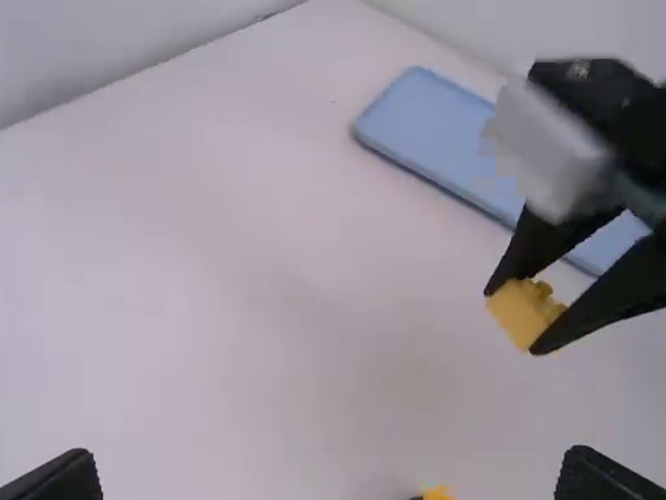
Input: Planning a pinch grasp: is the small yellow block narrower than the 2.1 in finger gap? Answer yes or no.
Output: Yes.
